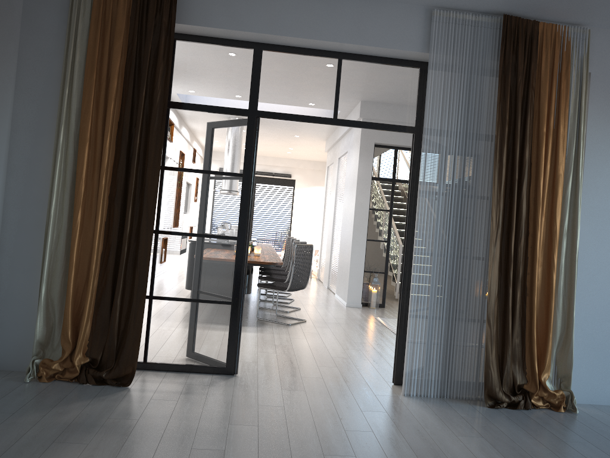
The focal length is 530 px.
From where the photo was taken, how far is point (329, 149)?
1234cm

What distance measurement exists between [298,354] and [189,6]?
3248 mm

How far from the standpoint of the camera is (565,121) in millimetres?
4221

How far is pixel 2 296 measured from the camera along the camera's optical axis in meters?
3.90

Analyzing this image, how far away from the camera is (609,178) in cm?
434

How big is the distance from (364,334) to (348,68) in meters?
3.34

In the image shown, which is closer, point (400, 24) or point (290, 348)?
point (400, 24)

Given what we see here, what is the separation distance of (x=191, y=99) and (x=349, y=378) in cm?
265

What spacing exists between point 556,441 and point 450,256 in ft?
4.75

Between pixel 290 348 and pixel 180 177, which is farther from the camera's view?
pixel 290 348

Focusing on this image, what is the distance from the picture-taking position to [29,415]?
310cm

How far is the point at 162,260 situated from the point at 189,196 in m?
0.55

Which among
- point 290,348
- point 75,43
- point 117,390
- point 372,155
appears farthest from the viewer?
point 372,155

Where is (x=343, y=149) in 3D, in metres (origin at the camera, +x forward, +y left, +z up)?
(10.36, -0.75, 1.28)

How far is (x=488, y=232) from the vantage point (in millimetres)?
4189

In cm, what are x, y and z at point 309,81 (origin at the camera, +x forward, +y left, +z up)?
(434, -4, 109)

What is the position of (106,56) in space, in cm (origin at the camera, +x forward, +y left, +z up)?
(391, 147, 117)

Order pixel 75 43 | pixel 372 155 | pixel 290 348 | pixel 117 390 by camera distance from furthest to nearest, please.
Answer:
pixel 372 155, pixel 290 348, pixel 75 43, pixel 117 390

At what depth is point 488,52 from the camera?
423 centimetres

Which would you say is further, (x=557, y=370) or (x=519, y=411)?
(x=557, y=370)

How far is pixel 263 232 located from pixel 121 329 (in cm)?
1319

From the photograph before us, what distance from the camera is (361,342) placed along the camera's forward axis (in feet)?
19.5

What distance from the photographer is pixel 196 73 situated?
14.0ft
